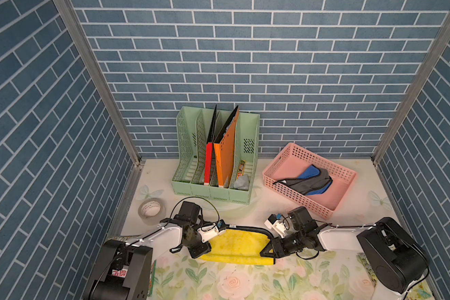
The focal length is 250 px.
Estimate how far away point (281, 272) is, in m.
0.88
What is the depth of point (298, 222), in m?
0.80
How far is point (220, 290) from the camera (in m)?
0.84
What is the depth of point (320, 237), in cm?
69.7
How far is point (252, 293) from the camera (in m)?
0.83
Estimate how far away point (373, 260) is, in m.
0.52
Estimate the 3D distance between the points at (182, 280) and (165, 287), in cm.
5.9
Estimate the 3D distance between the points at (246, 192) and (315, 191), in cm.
28.5
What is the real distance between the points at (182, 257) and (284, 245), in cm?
37.2
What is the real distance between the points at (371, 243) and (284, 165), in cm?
72.0
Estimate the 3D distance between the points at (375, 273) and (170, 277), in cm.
64.6
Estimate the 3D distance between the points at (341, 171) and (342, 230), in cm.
54.0
